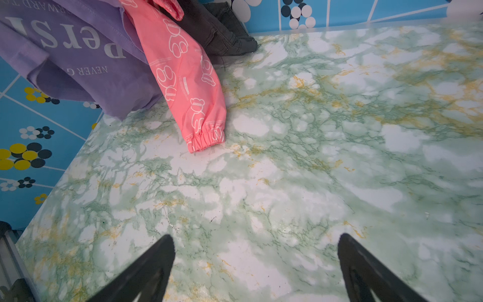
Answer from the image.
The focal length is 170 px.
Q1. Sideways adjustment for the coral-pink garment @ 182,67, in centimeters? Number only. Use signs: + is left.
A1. 12.5

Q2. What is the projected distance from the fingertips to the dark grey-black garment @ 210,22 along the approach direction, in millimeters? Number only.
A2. 369

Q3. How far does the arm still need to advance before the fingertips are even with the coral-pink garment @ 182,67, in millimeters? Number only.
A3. 274

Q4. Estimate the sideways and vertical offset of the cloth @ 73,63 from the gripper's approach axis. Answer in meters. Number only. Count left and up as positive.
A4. 0.316, 0.075

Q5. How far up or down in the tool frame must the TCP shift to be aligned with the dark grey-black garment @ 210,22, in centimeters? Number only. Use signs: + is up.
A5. 14.6

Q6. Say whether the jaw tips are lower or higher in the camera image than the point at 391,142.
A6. lower

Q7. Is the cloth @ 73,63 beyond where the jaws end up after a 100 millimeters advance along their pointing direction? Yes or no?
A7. yes

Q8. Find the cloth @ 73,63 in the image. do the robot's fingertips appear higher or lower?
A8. lower

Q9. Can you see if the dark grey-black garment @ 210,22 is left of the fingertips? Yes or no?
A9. yes

